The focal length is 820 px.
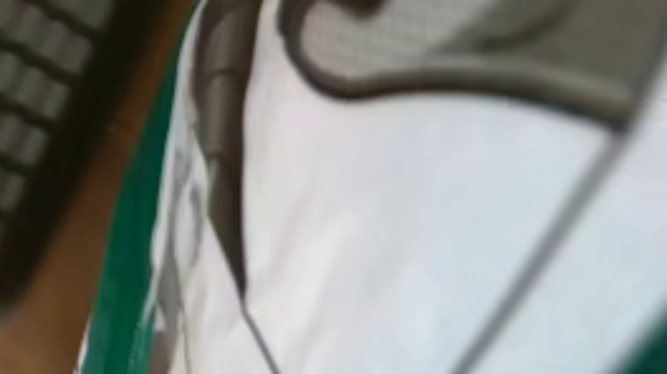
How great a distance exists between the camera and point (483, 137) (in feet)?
0.19

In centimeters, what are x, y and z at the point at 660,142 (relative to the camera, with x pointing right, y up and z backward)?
(2.0, 0.3, -5.6)

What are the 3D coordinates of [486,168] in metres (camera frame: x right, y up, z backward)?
(0.010, 0.001, -0.057)

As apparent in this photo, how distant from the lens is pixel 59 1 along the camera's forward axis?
0.54 m

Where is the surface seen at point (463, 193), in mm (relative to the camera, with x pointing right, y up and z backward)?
(8, 0, -57)

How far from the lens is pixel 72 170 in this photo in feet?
1.93

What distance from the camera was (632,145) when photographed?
56 millimetres

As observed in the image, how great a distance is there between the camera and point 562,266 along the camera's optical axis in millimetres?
56

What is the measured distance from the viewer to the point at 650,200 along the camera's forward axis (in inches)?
2.20

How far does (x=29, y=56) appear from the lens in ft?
1.75

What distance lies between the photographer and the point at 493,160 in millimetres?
57

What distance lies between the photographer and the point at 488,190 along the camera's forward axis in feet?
0.19
